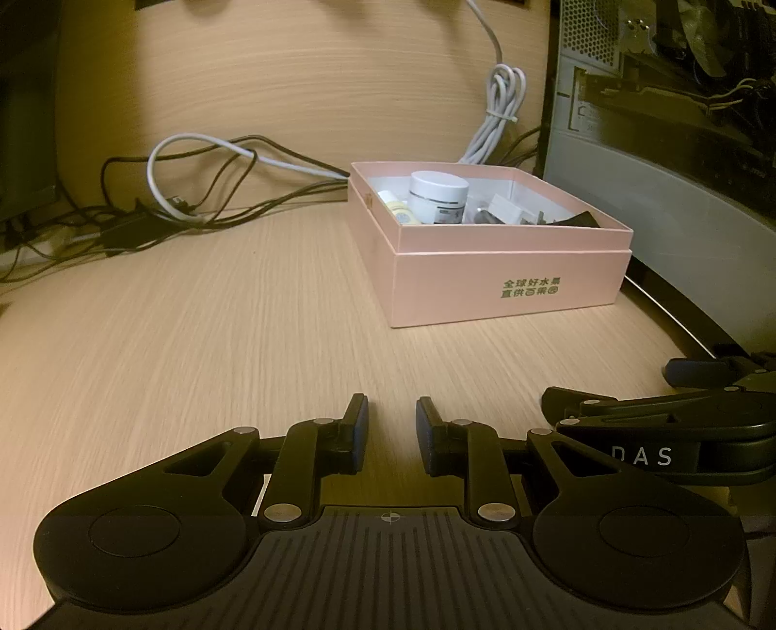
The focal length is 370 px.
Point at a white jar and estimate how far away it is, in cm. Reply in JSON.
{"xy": [437, 195], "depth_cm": 29.8}
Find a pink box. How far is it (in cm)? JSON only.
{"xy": [432, 274], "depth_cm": 21.6}
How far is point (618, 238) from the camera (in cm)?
23.4
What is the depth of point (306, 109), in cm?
36.9
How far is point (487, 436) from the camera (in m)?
0.092
